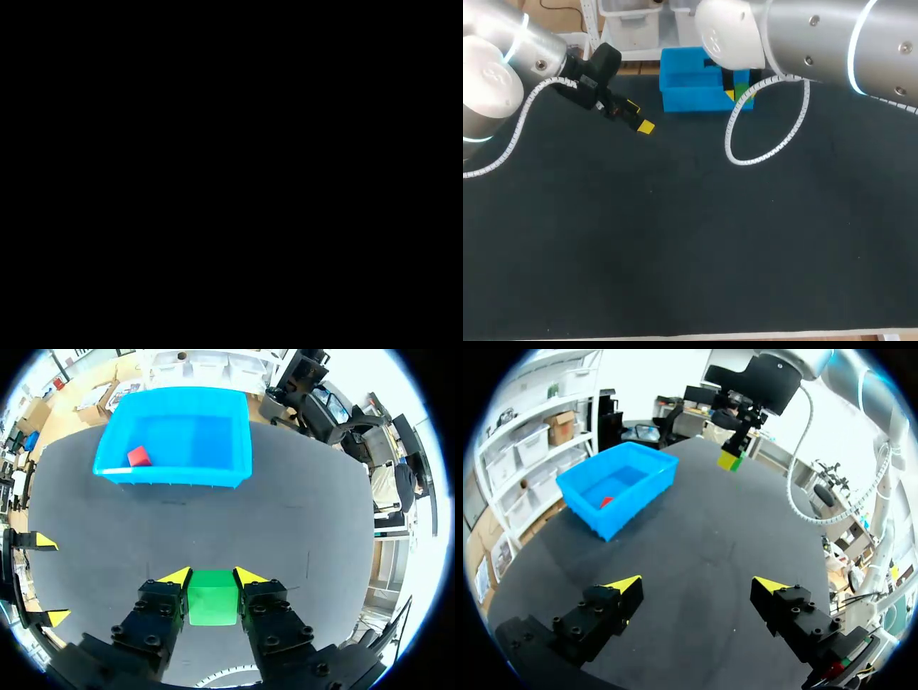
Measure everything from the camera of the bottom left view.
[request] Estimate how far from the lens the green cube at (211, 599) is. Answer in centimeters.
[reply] 8.7
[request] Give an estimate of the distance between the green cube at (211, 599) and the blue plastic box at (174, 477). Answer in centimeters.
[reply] 16.3
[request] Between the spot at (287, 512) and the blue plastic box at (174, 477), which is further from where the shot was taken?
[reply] spot at (287, 512)
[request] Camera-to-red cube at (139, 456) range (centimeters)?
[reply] 20.0
